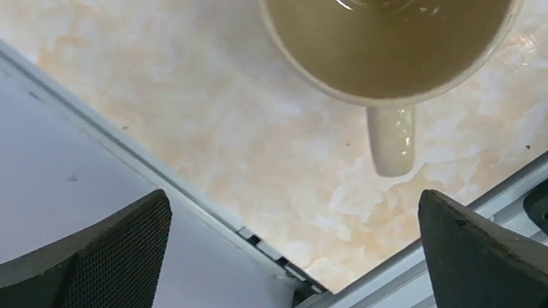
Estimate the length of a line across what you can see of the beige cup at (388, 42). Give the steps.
Actual span ≈ 7.3 cm
Endpoints: (272, 42), (501, 42)
Span in the image = 501 − 272 = 229 px
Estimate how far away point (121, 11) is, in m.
0.248
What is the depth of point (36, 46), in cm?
26.5
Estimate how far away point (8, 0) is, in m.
0.253
